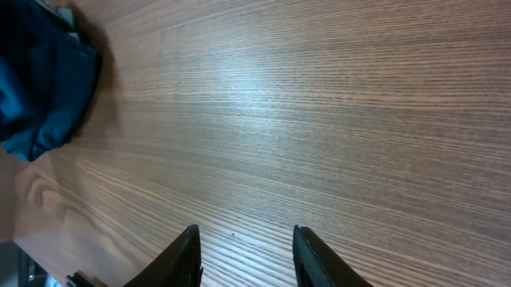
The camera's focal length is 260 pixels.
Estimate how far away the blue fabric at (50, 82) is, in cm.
45.4
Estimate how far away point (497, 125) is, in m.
0.18
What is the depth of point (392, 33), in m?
0.21
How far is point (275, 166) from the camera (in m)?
0.27
